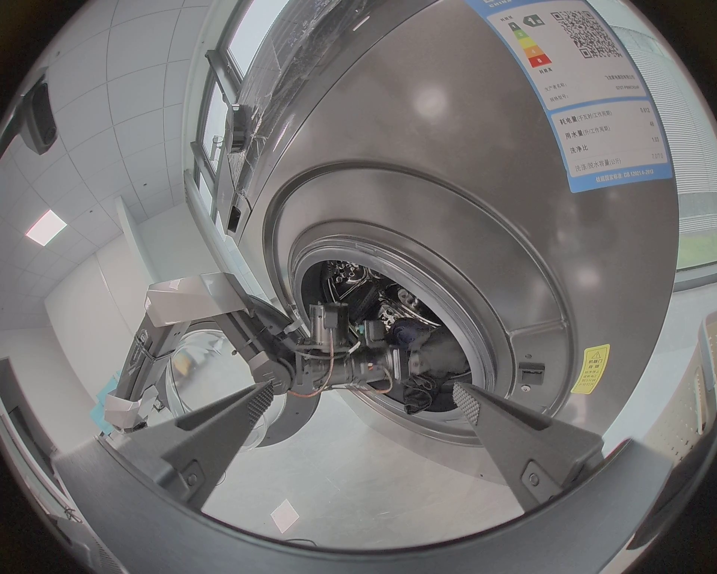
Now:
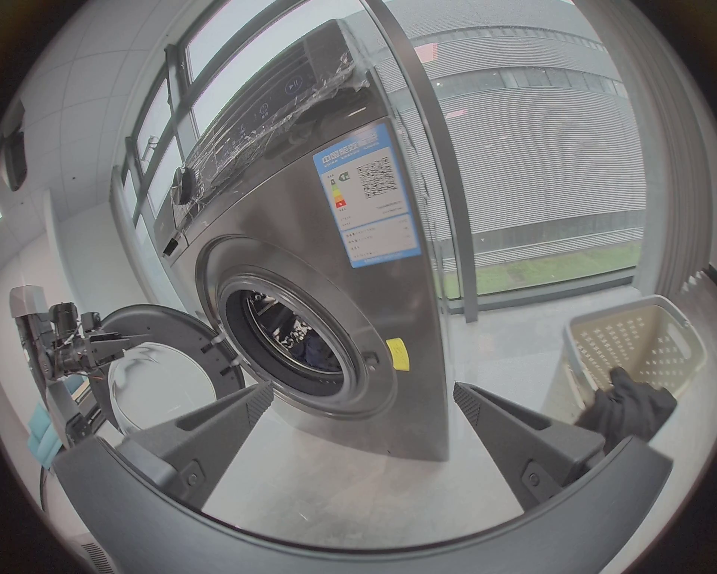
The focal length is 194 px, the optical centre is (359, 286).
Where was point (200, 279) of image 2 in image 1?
[269, 254]
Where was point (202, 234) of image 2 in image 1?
[267, 183]
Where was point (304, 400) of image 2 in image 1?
[387, 405]
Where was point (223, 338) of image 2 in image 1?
[298, 326]
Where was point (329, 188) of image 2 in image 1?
[510, 35]
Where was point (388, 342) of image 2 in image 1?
[587, 352]
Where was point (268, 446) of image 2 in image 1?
[336, 441]
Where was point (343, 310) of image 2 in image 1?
[519, 289]
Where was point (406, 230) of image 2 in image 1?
moved
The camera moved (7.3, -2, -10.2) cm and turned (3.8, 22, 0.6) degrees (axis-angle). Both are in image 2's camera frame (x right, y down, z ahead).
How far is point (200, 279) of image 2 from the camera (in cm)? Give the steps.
Match in image 1: (269, 254)
Lens distortion: too large to triangulate
Depth ≈ 33.3 cm
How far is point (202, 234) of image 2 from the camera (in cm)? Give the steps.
Match in image 1: (267, 183)
Lens distortion: too large to triangulate
Depth ≈ 25.2 cm
